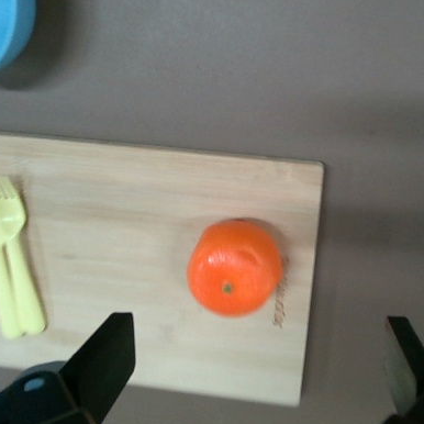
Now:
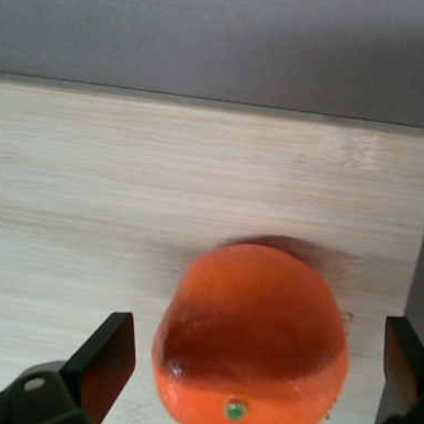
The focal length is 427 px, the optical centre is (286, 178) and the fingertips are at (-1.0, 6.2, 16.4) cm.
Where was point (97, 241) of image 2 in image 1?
[153, 225]
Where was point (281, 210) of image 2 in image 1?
[248, 203]
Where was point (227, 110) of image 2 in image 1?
[221, 155]
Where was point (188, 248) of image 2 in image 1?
[201, 226]
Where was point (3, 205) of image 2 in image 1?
[104, 209]
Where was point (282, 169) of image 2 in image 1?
[248, 183]
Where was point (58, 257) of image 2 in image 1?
[131, 236]
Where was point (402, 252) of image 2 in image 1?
[309, 223]
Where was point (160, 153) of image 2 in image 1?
[188, 177]
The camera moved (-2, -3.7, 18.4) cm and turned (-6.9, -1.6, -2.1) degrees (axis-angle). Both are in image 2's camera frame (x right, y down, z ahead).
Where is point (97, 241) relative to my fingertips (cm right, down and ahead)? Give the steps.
In image 1: (153, 225)
Lens distortion: small
Corrected for the turn = (153, 225) rotated by (6.9, 1.6, 2.1) degrees = (166, 169)
Disparity in y = 169 − 241 = -72 px
Pixels from centre = 169 − 178 = -9 px
Depth = (focal length × move down − pixels from centre × move ahead) / disparity = (427 × (-3.7) − (-9) × 18.4) / (-72) = (-1579.9 − (-165.6)) / (-72) = -1414.3 / (-72) = 19.6 cm
Right of the camera = (x − centre x) × depth / focal length = (97 − 286) × 19.6 / 427 = -8.7 cm
Down from the camera = (y − centre y) × depth / focal length = (241 − 178) × 19.6 / 427 = 2.9 cm
From the fingertips = (right, down, depth) − fingertips = (-8.7, 2.9, 19.6) − (-1.0, 6.2, 16.4) = (-7.7, -3.3, 3.2) cm
Between the fingers? no
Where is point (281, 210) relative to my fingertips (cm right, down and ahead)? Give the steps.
In image 1: (248, 203)
Lens distortion: small
Corrected for the turn = (248, 203) rotated by (6.9, 1.6, 2.1) degrees = (260, 150)
Disparity in y = 150 − 210 = -60 px
Pixels from centre = 150 − 178 = -28 px
Depth = (focal length × move down − pixels from centre × move ahead) / disparity = (427 × (-3.7) − (-28) × 18.4) / (-60) = (-1579.9 − (-515.2)) / (-60) = -1064.7 / (-60) = 17.7 cm
Right of the camera = (x − centre x) × depth / focal length = (281 − 286) × 17.7 / 427 = -0.2 cm
Down from the camera = (y − centre y) × depth / focal length = (210 − 178) × 17.7 / 427 = 1.3 cm
From the fingertips = (right, down, depth) − fingertips = (-0.2, 1.3, 17.7) − (-1.0, 6.2, 16.4) = (0.8, -4.9, 1.3) cm
Between the fingers? no
